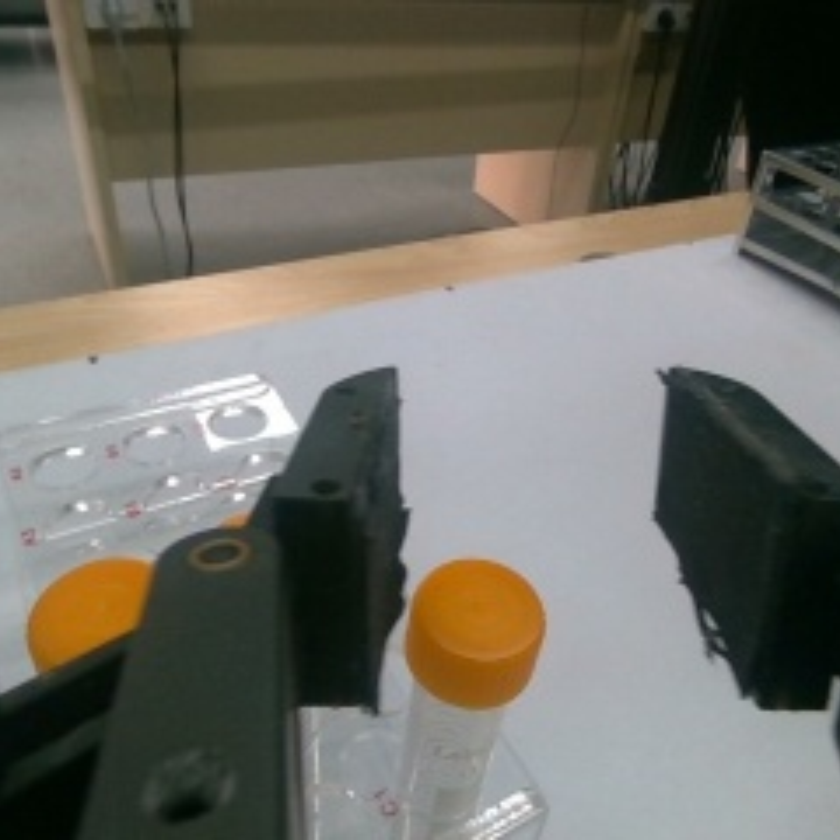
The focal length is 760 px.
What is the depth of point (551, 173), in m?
2.004
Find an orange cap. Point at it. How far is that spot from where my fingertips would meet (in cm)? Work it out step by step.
Where the fingertips would meet: at (521, 433), depth ≈ 11.2 cm
Orange cap: at (477, 621), depth ≈ 11.4 cm
Ahead = object depth − fingertip depth = 11.4 − 11.2 = 0.2 cm
Right of the fingertips ≈ -0.6 cm
Down from the fingertips ≈ 2.8 cm
Distance = √(ahead² + right² + down²) = √(0.2² + (-0.6)² + 2.8²) = 2.9 cm
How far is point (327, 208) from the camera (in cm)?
218.6
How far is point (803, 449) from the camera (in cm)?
8.4
